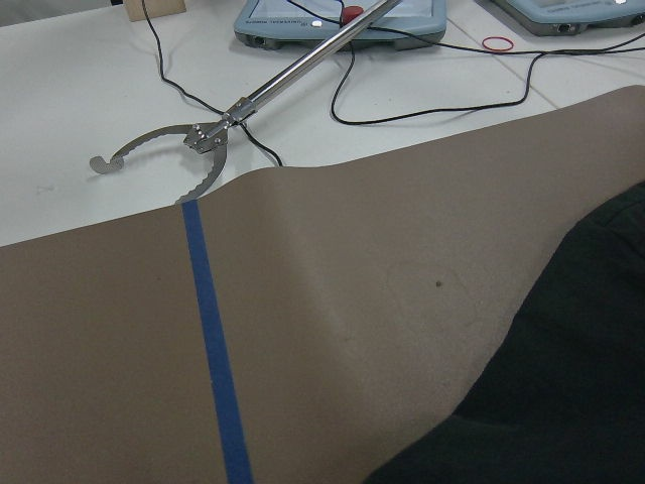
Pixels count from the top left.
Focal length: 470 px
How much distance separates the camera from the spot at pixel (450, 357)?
22.3 cm
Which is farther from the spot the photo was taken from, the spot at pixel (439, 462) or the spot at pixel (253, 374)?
The spot at pixel (253, 374)
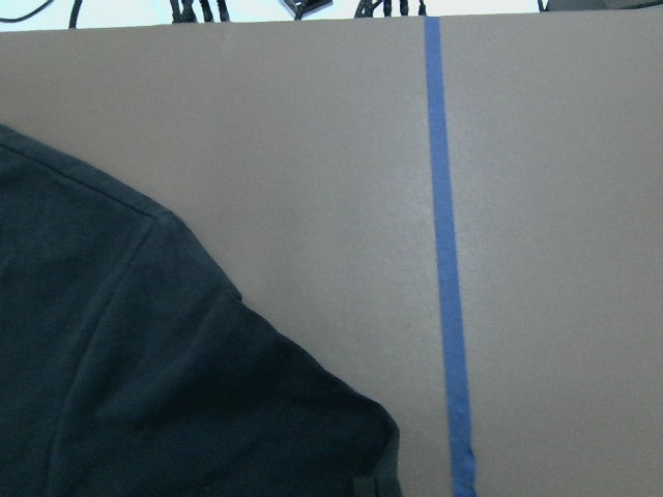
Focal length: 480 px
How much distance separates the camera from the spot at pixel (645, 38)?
30.3 cm
